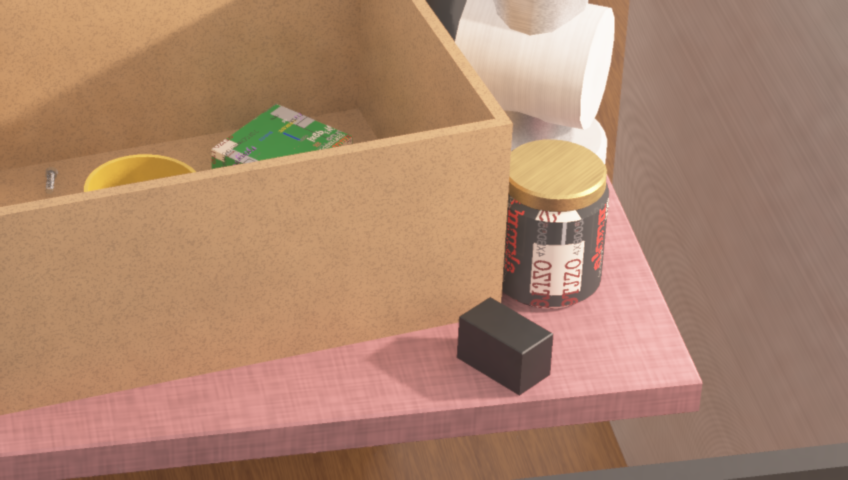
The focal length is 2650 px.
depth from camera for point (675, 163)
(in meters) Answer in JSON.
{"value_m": 2.95}
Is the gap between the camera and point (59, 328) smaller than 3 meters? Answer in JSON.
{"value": true}
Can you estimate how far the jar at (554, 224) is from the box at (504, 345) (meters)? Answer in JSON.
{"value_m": 0.10}
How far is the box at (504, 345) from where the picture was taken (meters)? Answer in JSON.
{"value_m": 1.88}
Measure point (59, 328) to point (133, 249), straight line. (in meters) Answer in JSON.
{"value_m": 0.08}
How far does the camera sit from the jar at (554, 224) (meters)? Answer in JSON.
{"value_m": 1.93}
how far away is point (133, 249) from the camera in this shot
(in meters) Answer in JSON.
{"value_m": 1.82}
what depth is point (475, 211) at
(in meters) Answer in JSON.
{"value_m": 1.91}
